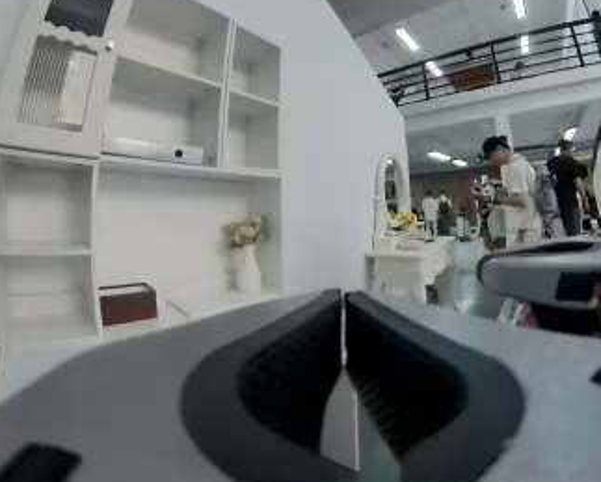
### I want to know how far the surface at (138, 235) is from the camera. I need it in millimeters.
It's roughly 1035 mm from the lens.

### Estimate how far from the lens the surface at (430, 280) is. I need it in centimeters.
It's roughly 202.4 cm from the lens.

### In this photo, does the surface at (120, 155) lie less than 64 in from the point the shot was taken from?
Yes.

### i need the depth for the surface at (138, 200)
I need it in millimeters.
Roughly 1020 mm.

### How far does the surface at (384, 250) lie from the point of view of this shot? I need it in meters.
I'd say 2.138 m.

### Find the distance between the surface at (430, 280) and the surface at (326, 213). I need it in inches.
Roughly 38.2 in.

